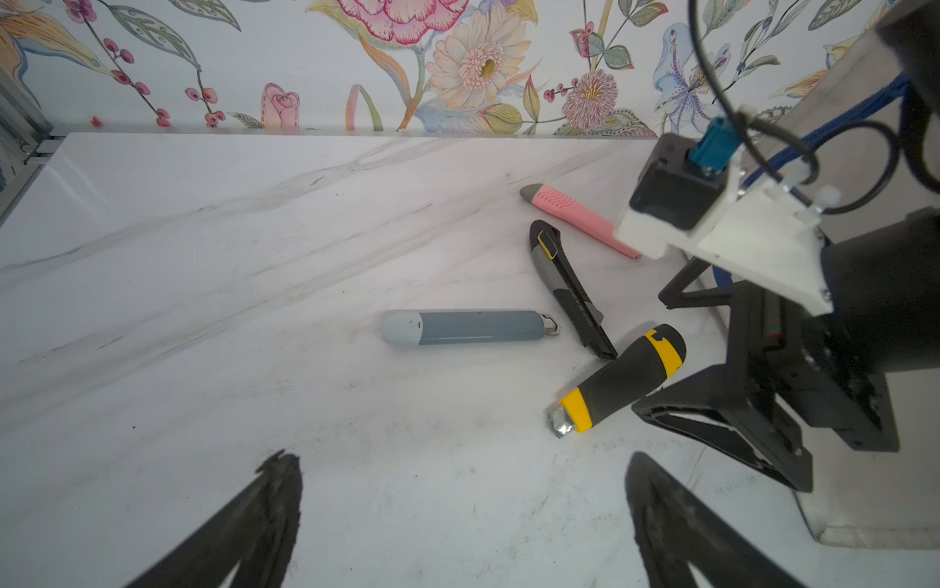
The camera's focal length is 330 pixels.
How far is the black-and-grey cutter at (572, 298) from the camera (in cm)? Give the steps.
Physical size ≈ 14.9 cm
Edges: (533, 222), (603, 357)
Size in the image = sqrt((603 - 533)^2 + (357 - 222)^2) = 152 px
Depth = focal length * physical size / size in the image = 330 * 14.9 / 152 = 32.3 cm
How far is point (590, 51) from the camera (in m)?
0.460
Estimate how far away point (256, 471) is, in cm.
22.4
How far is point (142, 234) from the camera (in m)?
0.307
